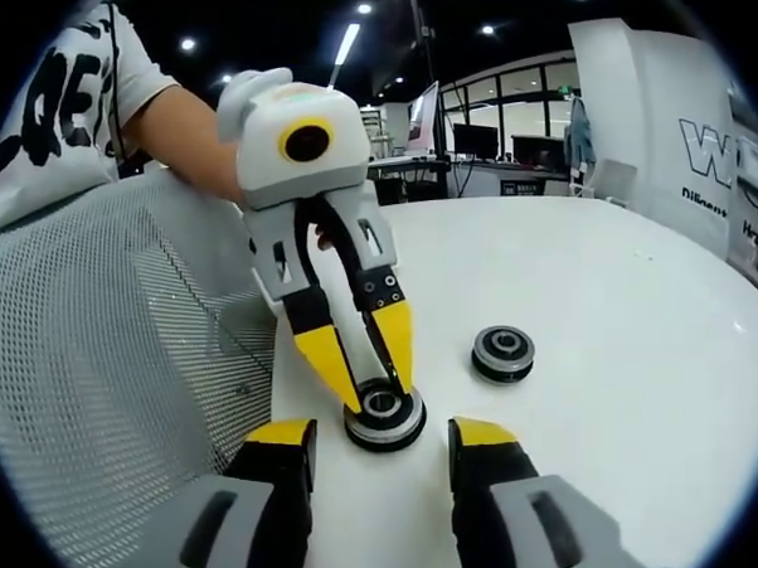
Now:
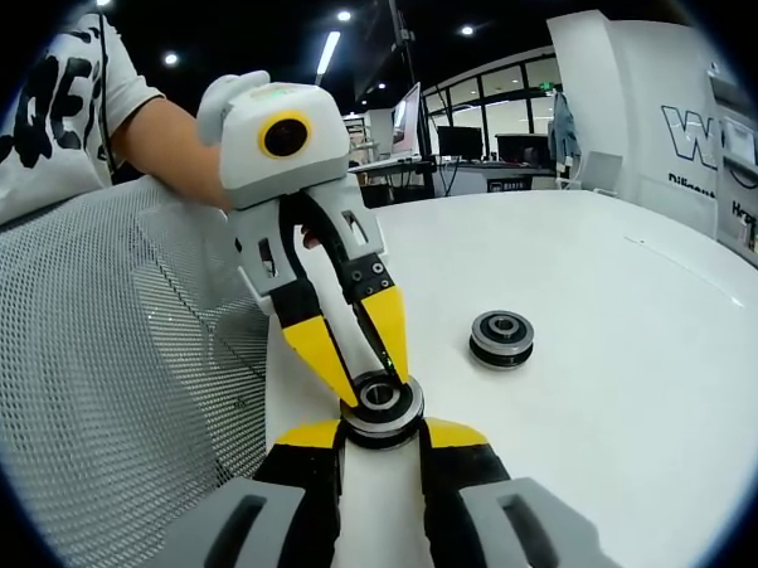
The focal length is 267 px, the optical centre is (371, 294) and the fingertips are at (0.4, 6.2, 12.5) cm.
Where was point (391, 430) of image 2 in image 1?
[391, 437]
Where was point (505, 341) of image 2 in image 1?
[506, 358]
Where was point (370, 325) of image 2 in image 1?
[379, 336]
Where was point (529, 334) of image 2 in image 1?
[530, 351]
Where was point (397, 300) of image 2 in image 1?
[406, 313]
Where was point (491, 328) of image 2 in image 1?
[494, 343]
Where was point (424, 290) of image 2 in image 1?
[432, 298]
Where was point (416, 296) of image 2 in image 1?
[423, 303]
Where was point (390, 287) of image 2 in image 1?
[401, 301]
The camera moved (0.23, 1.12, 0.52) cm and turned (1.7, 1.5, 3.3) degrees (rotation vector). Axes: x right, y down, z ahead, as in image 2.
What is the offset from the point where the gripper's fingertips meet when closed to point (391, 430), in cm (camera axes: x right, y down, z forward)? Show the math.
Match in image 1: (391, 437)
Lens distortion: too large to triangulate
Estimated depth: about 10.7 cm
Right of the camera: about 0.9 cm
Down from the camera: about 6.0 cm
Offset = (right, down, depth) - fingertips = (0.9, 6.0, 10.7) - (0.4, 6.2, 12.5) = (0.5, -0.2, -1.8) cm
Between the fingers? yes
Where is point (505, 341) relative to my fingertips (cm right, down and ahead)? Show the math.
Match in image 1: (506, 358)
Lens distortion: too large to triangulate
Estimated depth: about 14.1 cm
Right of the camera: about 7.9 cm
Down from the camera: about 2.8 cm
Offset = (right, down, depth) - fingertips = (7.9, 2.8, 14.1) - (0.4, 6.2, 12.5) = (7.5, -3.4, 1.6) cm
Between the fingers? no
